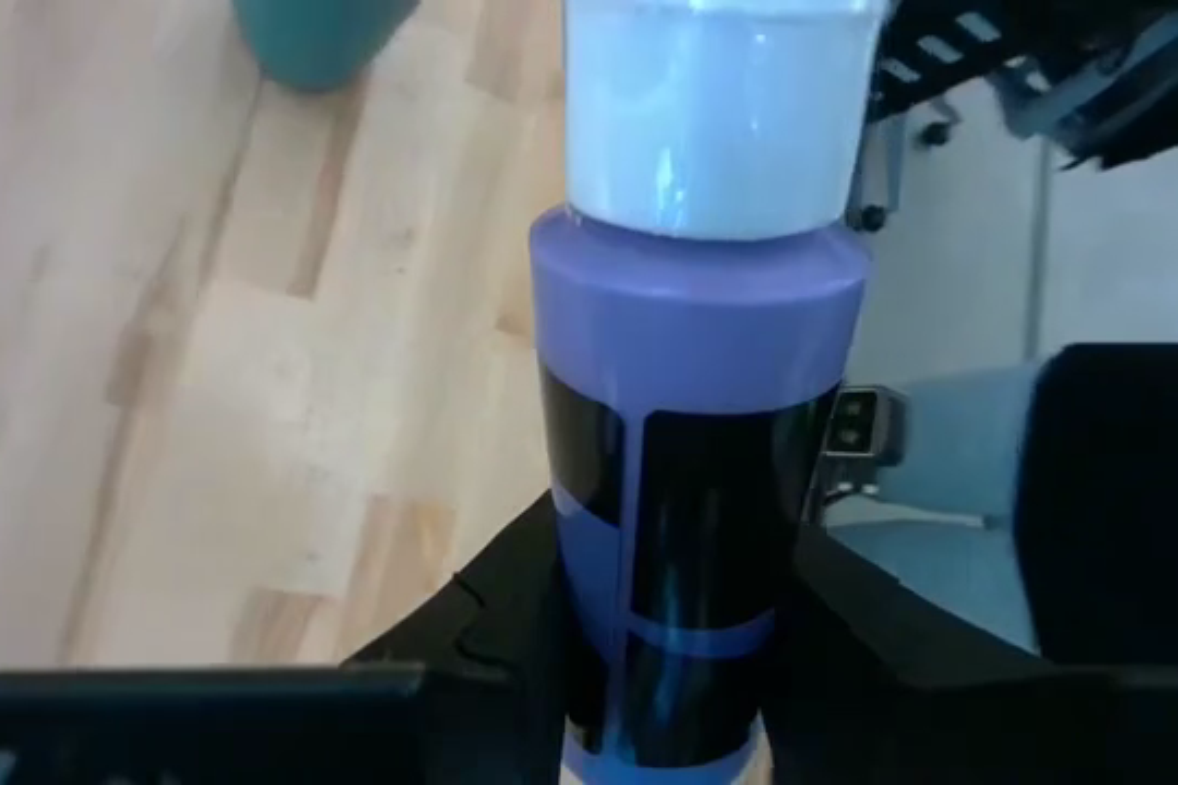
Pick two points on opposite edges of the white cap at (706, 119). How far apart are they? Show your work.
Actual size ≈ 2.4 cm
Edges: (568, 119), (862, 119)
Size in the image = 862 − 568 = 294 px
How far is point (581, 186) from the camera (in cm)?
6.2
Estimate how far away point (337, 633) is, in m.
0.32
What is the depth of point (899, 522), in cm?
81.1
